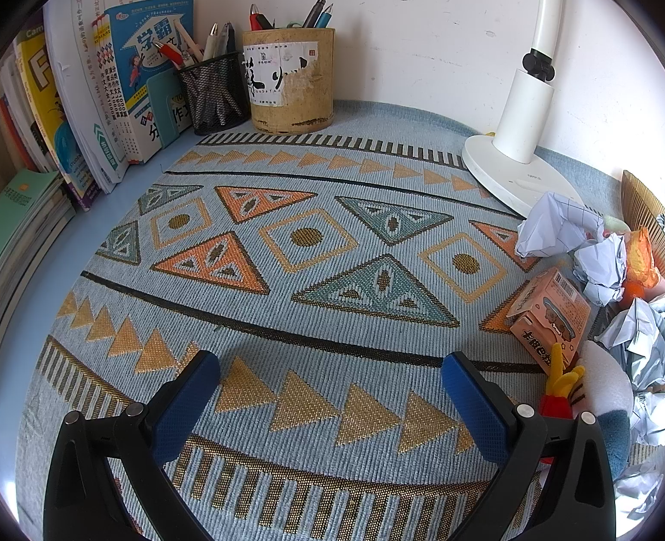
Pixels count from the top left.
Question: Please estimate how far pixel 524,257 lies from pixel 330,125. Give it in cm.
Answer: 21.7 centimetres

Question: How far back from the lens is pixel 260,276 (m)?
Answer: 0.129 metres

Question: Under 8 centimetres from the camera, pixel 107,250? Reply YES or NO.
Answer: NO

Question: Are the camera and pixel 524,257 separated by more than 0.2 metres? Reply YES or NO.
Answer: NO

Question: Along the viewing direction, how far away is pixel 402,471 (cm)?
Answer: 7.5 centimetres

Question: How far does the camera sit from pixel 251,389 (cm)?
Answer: 9.5 centimetres

